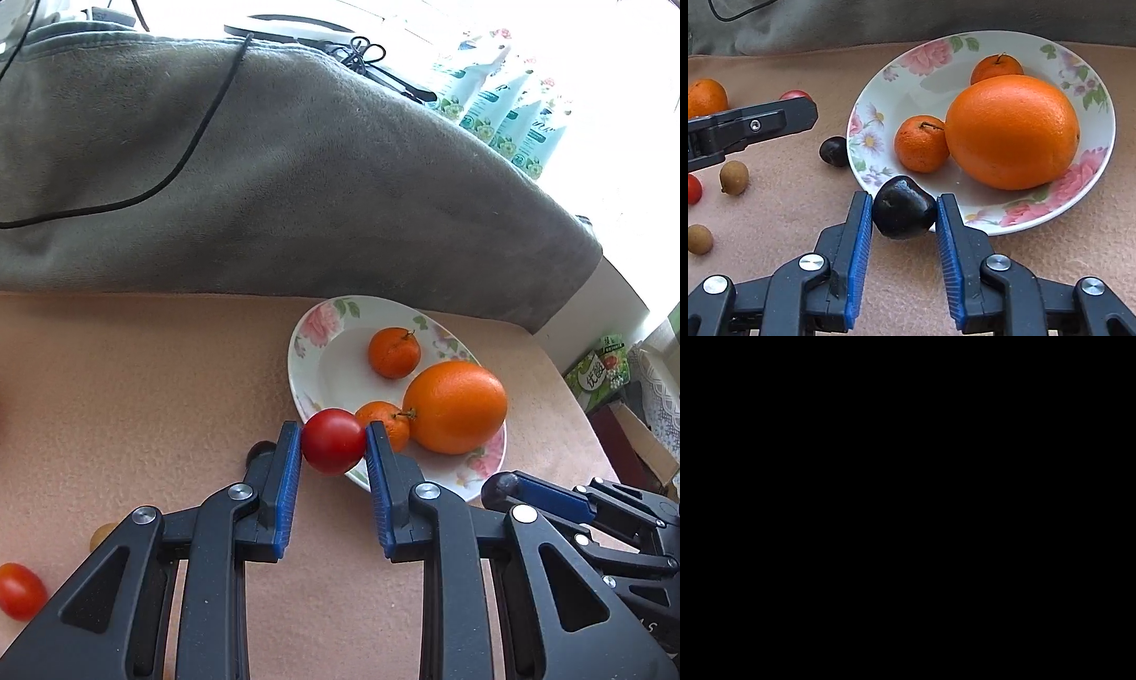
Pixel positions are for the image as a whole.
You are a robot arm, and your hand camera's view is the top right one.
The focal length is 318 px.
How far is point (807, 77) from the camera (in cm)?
34.0
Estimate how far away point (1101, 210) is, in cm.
15.5
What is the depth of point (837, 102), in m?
0.29
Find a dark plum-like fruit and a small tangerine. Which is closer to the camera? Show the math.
Dark plum-like fruit: at (902, 214), depth: about 11.3 cm
Small tangerine: at (921, 143), depth: about 19.1 cm
Compare the depths: 11.3 < 19.1
Closer: dark plum-like fruit
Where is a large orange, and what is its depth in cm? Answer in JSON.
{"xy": [1011, 132], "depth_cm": 14.8}
